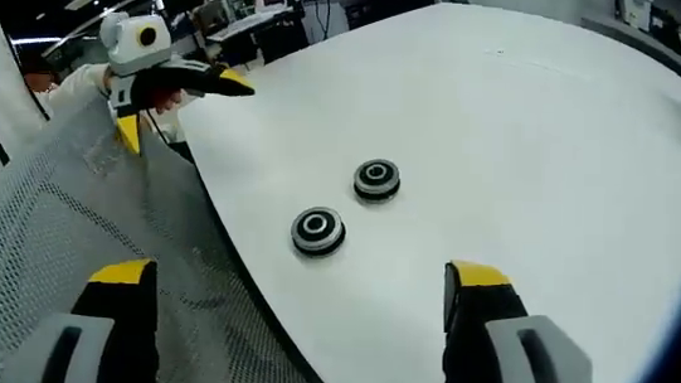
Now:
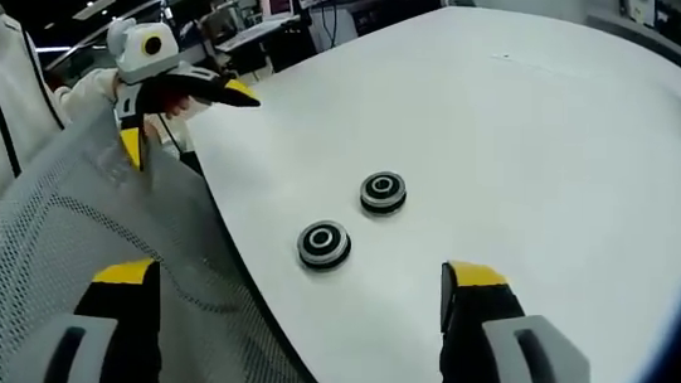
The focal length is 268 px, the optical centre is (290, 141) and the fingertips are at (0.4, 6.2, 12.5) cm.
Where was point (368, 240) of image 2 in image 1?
[362, 226]
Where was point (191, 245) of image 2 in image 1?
[183, 235]
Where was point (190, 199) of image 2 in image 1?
[182, 189]
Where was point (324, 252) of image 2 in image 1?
[318, 238]
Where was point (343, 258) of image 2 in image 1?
[337, 245]
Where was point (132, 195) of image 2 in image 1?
[122, 190]
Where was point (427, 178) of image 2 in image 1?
[420, 166]
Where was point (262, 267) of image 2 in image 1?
[255, 255]
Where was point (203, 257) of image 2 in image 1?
[194, 247]
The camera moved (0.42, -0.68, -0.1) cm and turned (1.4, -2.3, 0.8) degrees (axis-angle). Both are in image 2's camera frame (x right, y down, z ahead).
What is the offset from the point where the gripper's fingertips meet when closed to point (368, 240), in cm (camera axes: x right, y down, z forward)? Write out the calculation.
In image 1: (362, 226)
Lens distortion: small
With the camera's turn undone = (362, 226) rotated by (-1.4, 2.3, -0.8) degrees = (376, 233)
Parallax in x = 376 − 368 = 8 px, too small to triangulate
Depth by eye ≈ 20.9 cm
Right of the camera ≈ 6.5 cm
Down from the camera ≈ 8.3 cm
Offset = (right, down, depth) − fingertips = (6.5, 8.3, 20.9) − (0.4, 6.2, 12.5) = (6.1, 2.1, 8.4) cm
Between the fingers? no
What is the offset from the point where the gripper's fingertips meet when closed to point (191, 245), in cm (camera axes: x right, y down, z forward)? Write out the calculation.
In image 1: (183, 235)
Lens distortion: too large to triangulate
Depth by eye ≈ 24.5 cm
Right of the camera ≈ -10.1 cm
Down from the camera ≈ 10.5 cm
Offset = (right, down, depth) − fingertips = (-10.1, 10.5, 24.5) − (0.4, 6.2, 12.5) = (-10.5, 4.3, 12.0) cm
Between the fingers? no
